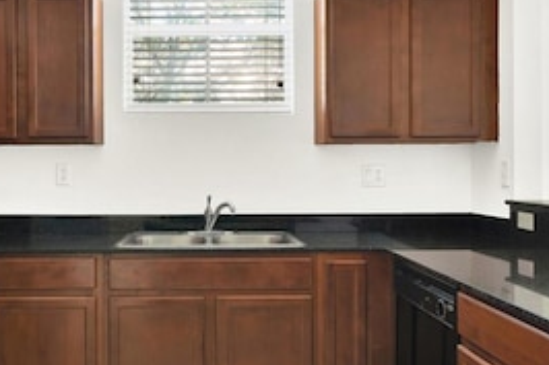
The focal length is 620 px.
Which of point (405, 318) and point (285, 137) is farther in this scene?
point (285, 137)

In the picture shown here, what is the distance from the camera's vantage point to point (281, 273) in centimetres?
275

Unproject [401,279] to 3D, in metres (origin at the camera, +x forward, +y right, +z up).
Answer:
(2.67, 0.51, -0.40)

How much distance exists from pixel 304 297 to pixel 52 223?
136cm

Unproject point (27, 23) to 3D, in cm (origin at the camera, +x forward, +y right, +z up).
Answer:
(276, -115, 74)

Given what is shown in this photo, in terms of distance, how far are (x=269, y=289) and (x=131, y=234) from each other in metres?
0.82

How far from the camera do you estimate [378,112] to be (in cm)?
299

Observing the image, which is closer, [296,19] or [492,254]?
[492,254]

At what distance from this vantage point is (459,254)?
2653 millimetres

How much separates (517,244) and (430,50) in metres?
0.95

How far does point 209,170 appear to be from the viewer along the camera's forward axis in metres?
3.25

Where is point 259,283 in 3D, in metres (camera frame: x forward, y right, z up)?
(2.74, -0.08, -0.44)

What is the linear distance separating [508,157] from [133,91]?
6.09 feet

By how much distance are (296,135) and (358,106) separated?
435mm

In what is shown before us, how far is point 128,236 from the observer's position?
3.07 meters

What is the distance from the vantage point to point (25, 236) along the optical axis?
10.1 ft

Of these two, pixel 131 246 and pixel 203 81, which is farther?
pixel 203 81

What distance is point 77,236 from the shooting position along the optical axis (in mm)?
3114

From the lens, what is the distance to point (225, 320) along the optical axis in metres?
2.73

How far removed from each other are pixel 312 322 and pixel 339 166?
90 centimetres

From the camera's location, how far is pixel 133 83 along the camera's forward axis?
321 centimetres
